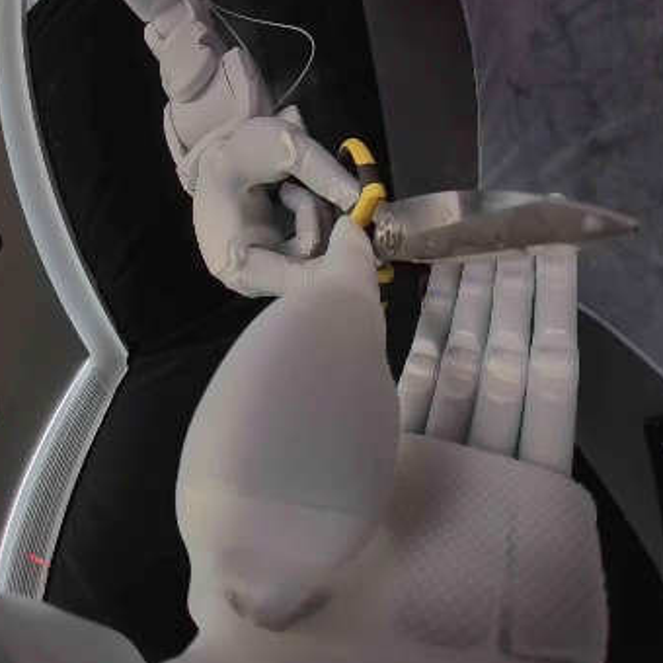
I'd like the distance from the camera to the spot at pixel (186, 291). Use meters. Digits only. 1.361
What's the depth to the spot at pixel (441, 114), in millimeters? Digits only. 319
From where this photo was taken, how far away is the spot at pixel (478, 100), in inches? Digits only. 9.0
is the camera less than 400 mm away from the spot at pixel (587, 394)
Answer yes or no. yes
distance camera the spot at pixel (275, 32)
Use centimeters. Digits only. 71.6
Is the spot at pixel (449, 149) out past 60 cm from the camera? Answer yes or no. no
